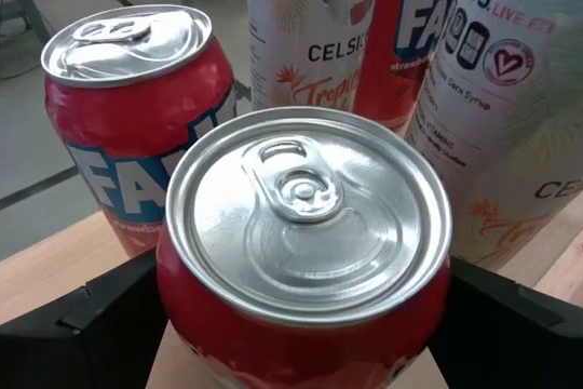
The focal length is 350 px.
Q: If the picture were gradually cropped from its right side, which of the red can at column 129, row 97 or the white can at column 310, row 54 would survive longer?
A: The red can
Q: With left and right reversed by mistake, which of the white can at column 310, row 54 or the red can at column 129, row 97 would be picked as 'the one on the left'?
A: The white can
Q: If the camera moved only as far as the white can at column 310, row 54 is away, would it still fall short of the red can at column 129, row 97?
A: No
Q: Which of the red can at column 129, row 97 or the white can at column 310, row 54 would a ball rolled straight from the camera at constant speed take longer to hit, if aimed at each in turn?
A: The white can
